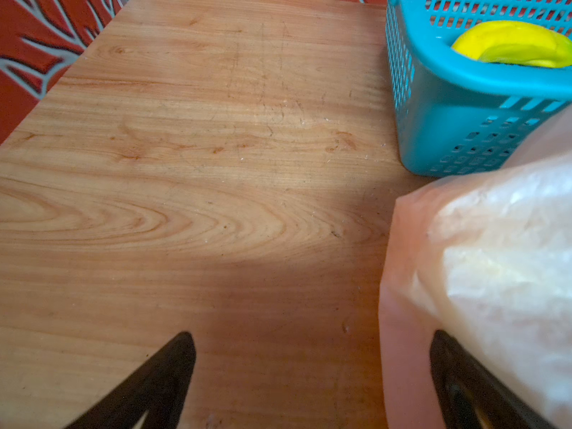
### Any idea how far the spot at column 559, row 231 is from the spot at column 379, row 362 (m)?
roughly 0.107 meters

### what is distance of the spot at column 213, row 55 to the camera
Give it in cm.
roughly 27.2 centimeters

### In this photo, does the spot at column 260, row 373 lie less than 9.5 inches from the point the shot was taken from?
yes

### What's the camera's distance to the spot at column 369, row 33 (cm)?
roughly 27.8 centimeters

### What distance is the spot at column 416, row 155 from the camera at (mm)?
roughly 164 millimeters

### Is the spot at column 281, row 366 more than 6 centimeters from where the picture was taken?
yes

